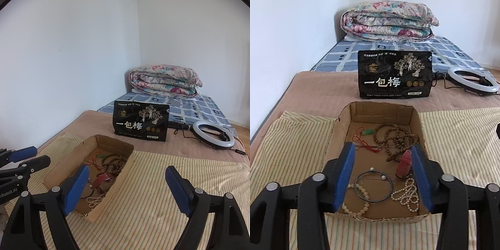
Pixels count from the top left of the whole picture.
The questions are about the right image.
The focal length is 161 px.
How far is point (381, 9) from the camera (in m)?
0.997
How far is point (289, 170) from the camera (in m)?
0.281
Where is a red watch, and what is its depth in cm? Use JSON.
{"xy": [404, 163], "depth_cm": 25.9}
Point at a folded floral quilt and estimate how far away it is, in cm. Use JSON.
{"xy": [388, 20], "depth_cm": 107.5}
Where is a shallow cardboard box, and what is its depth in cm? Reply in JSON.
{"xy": [408, 114], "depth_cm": 38.6}
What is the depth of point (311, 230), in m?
0.043
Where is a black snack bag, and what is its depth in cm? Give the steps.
Location: (394, 75)
Opposite edges: (395, 49), (395, 98)
Apparent span = 98 - 49 = 49 px
Physical span ~ 15.4 cm
Distance from the camera = focal length * physical span / apparent span = 161 * 15.4 / 49 = 50.6 cm
